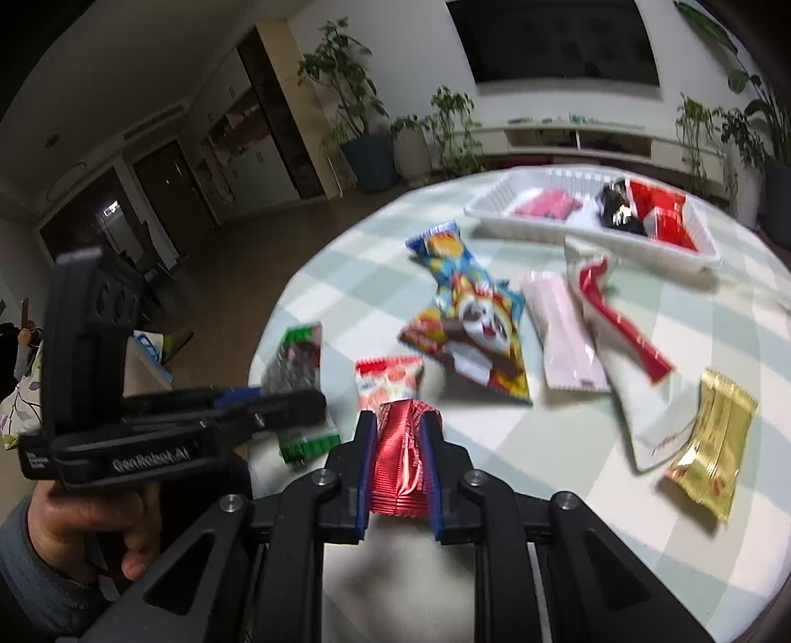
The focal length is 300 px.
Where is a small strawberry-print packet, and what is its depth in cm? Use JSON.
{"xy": [388, 384], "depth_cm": 17.4}
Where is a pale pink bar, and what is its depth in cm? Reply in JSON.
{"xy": [564, 337], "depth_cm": 16.0}
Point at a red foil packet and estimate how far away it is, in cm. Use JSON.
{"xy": [403, 460], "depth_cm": 11.4}
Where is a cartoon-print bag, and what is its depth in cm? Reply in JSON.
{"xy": [475, 337], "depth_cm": 14.7}
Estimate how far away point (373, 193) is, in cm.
246.1
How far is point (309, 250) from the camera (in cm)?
192.9
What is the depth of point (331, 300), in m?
0.294
